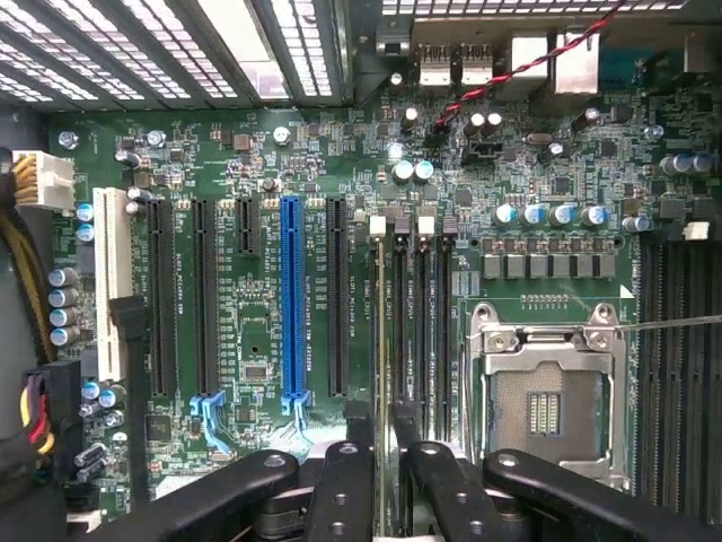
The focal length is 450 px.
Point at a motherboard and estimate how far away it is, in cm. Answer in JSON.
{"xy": [322, 259], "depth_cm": 20.8}
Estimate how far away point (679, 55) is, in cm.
18.2
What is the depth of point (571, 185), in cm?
20.5
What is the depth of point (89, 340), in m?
0.211
